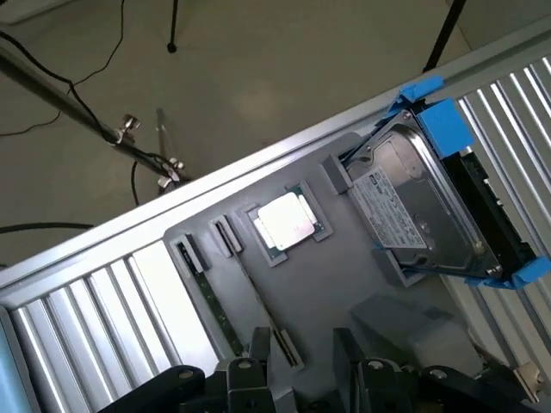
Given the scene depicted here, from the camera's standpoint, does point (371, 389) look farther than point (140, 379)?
No

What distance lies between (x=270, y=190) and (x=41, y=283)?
22.3 cm

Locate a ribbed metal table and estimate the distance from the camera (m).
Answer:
(103, 318), 0.303 m

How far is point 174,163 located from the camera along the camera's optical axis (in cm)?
80.4

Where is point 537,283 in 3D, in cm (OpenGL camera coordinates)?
(25.4, -7.1, -32.4)

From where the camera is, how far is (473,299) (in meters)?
0.32

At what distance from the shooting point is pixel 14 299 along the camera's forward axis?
11.78 inches

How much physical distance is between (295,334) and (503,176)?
25.8 cm

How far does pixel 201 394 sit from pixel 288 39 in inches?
54.06

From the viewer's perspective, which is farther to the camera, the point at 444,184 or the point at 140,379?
the point at 140,379

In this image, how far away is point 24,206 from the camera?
1.14m

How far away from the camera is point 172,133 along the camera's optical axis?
1.20 meters

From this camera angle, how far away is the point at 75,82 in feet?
3.94

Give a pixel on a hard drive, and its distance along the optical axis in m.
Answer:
(427, 206), 0.195 m

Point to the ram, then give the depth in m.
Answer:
(208, 302), 0.277 m

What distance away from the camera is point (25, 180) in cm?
115.4

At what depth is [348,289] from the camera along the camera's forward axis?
309 millimetres

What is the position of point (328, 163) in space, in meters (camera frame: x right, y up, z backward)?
(0.047, 0.042, -0.300)

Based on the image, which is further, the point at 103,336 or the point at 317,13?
the point at 317,13

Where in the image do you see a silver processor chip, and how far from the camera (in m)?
(287,221), 0.299 m

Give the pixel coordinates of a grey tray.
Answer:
(344, 275)

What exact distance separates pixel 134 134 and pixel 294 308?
1082 millimetres
